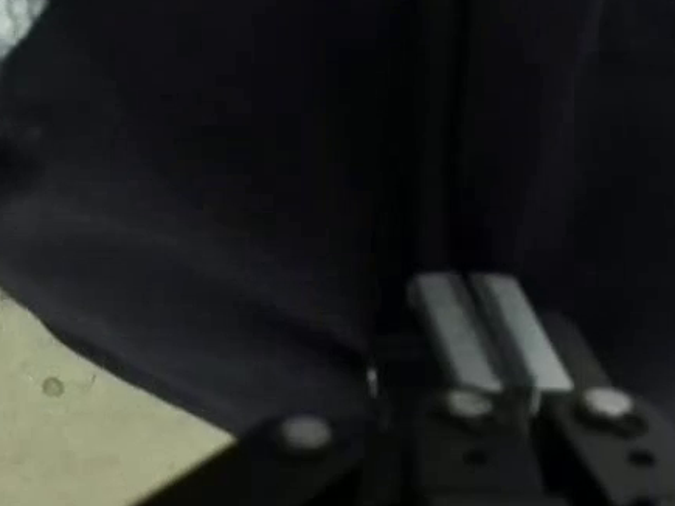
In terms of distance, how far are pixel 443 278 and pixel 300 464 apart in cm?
5.9

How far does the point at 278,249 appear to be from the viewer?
0.176 m

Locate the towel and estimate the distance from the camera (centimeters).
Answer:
[314, 8], 17.4 centimeters

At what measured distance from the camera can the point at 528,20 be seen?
6.76 inches

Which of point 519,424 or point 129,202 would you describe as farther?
point 129,202

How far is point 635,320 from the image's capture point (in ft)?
0.584

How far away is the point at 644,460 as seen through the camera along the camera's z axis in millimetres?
122

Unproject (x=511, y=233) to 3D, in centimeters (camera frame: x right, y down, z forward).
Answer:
(2.6, -0.3, 17.2)

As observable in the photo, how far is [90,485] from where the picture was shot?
1859 millimetres

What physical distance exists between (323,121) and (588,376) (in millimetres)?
58

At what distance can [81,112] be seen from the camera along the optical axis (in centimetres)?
17.1

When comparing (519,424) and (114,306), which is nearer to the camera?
(519,424)

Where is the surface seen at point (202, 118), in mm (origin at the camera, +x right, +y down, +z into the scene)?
(-21, -21, 174)

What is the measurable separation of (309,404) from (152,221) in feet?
0.127

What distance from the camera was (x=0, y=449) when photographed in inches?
70.66

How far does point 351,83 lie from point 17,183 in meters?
0.053

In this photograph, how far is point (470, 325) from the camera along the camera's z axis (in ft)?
0.506
